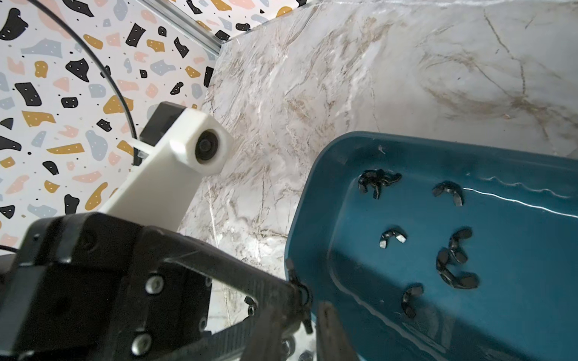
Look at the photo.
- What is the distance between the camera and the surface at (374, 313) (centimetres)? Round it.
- 25 cm
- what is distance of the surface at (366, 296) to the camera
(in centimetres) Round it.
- 26 cm
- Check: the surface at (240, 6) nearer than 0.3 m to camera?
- no
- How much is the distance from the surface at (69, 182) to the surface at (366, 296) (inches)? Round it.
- 26 in
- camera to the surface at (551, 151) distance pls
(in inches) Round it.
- 7 in
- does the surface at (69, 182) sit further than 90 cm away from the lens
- no
